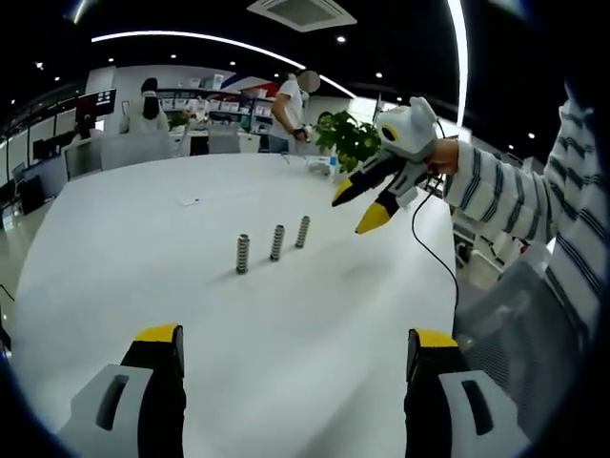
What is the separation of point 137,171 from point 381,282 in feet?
2.990

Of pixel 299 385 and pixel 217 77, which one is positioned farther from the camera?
pixel 217 77

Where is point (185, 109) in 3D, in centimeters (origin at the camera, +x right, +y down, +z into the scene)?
(-272.5, -304.8, 349.7)

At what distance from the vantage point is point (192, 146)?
244.1cm

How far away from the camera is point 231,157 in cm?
96.7

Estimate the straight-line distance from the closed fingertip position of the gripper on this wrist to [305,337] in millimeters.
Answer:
107

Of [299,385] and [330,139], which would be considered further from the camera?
[330,139]

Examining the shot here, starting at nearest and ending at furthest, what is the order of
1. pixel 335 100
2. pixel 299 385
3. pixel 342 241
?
pixel 299 385
pixel 342 241
pixel 335 100

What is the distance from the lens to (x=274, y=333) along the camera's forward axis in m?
0.205

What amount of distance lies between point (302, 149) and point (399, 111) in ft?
4.819

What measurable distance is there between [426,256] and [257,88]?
6.478m

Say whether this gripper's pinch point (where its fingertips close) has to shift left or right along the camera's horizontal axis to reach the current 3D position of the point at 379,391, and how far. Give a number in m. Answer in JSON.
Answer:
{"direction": "right", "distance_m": 0.080}

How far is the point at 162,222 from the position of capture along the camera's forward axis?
33.6 centimetres

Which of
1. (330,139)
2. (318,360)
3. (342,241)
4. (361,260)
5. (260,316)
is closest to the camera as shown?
(318,360)

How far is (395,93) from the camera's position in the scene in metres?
4.038

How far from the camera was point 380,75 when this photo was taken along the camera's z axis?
342.5cm

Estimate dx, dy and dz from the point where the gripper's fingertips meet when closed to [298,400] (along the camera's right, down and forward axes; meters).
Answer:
(-0.005, 0.090, 0.026)

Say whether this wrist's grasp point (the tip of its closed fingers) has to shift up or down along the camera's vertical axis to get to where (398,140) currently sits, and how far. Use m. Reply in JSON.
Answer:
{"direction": "up", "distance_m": 0.183}

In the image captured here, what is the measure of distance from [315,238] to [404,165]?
224 millimetres

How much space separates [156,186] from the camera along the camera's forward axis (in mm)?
485

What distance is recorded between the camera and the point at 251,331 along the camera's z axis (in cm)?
19.9

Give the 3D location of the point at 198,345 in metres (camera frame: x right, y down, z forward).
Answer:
(-0.104, 0.110, 0.166)

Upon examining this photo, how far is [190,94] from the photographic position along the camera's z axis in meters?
3.862

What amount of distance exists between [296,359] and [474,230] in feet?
8.749

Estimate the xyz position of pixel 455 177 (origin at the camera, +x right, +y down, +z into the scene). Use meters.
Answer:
(0.238, -0.092, 0.234)

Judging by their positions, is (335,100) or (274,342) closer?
(274,342)

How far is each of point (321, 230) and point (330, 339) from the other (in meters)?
0.266
